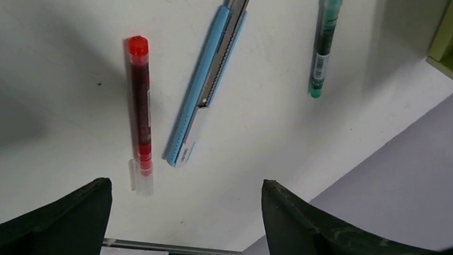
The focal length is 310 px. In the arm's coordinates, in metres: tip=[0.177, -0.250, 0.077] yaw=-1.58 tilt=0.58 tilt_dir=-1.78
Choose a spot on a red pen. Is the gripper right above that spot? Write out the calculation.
Red pen: pixel (139, 108)
Where the gripper would land: (128, 103)
Error right in the picture ≈ 0.005 m
Error up in the picture ≈ -0.002 m
Picture right, in the arm's axes = (cos(yaw), sin(yaw)) = (cos(-1.58), sin(-1.58)) = (-0.009, -1.000)
Picture up, in the arm's axes = (-sin(yaw), cos(yaw)) = (1.000, -0.009)
Move = error right × picture right + error up × picture up = 0.005 × (-0.009, -1.000) + (-0.002) × (1.000, -0.009) = (-0.002, -0.005) m
Goal = tip + move = (0.177, -0.250) + (-0.002, -0.005) = (0.175, -0.255) m
Length of the move = √((-0.002)² + (-0.005)²) = 0.005 m
Lined up (within 0.02 m)? 0.005 < 0.02, so yes
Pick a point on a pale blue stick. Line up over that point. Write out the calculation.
Pale blue stick: pixel (210, 75)
Where the gripper would land: (128, 103)
Error right in the picture ≈ 0.052 m
Error up in the picture ≈ -0.001 m
Picture right, in the arm's axes = (cos(yaw), sin(yaw)) = (cos(-1.58), sin(-1.58)) = (-0.009, -1.000)
Picture up, in the arm's axes = (-sin(yaw), cos(yaw)) = (1.000, -0.009)
Move = error right × picture right + error up × picture up = 0.052 × (-0.009, -1.000) + (-0.001) × (1.000, -0.009) = (-0.001, -0.052) m
Goal = tip + move = (0.177, -0.250) + (-0.001, -0.052) = (0.176, -0.302) m
Length of the move = √((-0.001)² + (-0.052)²) = 0.052 m
Already lined up (within 0.02 m)? 0.052 ≥ 0.02, so no
